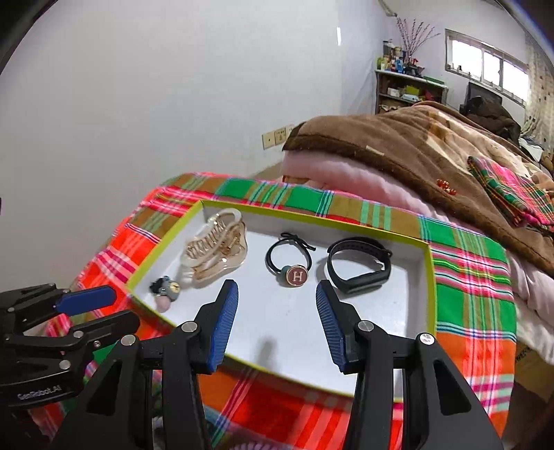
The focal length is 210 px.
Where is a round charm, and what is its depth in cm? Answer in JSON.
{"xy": [297, 274], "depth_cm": 19.3}
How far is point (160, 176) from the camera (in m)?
0.815
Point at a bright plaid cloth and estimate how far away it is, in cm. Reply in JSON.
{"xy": [251, 408], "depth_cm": 12.2}
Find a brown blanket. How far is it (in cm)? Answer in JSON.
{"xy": [420, 144], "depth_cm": 41.8}
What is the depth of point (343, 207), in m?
0.269
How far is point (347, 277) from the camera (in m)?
0.198
